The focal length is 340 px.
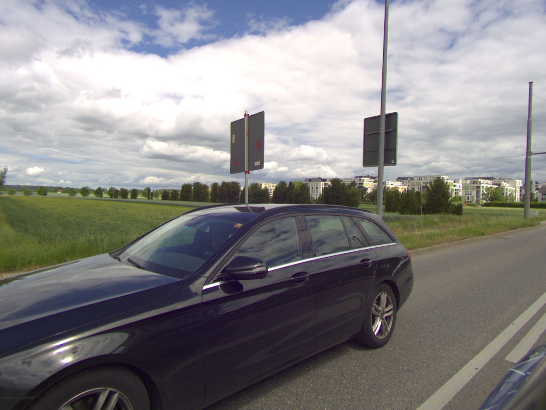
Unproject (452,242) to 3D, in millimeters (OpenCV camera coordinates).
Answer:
(6027, 1220, 11920)

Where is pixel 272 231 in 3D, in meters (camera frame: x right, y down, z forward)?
(-0.01, 0.24, 3.28)

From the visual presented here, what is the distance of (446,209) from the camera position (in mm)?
43877

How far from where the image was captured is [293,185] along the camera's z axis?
65098 millimetres

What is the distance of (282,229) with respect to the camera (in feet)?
10.9

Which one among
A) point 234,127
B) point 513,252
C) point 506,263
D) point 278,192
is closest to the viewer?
point 234,127

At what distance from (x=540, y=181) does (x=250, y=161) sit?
99.8 feet

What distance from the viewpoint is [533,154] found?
92.4 feet

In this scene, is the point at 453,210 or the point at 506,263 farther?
the point at 453,210

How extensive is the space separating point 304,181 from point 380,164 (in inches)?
2017

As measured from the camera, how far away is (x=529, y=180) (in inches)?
1113

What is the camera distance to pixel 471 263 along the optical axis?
8.66m

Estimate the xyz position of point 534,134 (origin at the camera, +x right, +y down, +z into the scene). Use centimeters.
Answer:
(2050, -539, 2815)

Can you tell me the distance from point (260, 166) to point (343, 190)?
50.9 meters

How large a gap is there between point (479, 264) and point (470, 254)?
165 cm

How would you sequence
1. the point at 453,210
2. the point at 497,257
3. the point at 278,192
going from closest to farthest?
the point at 497,257 → the point at 453,210 → the point at 278,192

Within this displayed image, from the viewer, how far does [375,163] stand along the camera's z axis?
37.4ft

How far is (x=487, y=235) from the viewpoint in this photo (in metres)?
14.7

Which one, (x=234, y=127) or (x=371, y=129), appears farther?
(x=371, y=129)

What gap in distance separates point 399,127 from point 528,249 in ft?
18.6

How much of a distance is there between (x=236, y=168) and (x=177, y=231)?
3095mm

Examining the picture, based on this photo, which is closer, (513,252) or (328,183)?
(513,252)

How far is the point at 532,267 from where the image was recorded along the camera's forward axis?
27.4 ft
